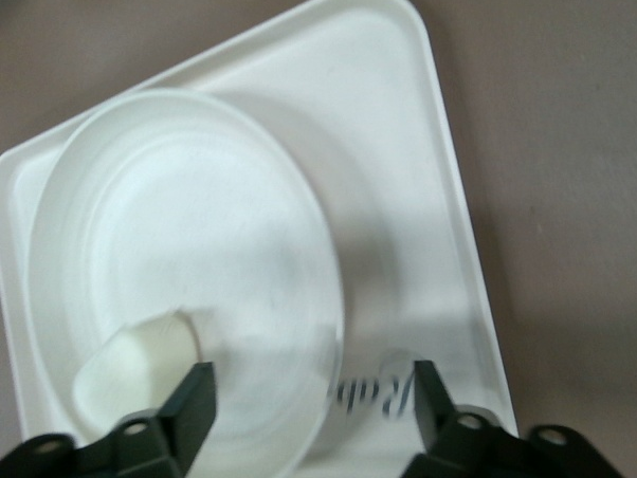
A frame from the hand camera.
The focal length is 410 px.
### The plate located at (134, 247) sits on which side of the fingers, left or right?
left

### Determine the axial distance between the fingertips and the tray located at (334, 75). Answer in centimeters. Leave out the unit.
2.2

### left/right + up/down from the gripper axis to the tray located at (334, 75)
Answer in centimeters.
right 0.8, up 12.1

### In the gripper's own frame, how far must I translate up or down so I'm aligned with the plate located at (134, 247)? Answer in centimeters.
up 4.0

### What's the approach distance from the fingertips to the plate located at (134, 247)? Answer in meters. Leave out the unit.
0.070

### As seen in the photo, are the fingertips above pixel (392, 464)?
yes

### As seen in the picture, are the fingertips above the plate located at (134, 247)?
no

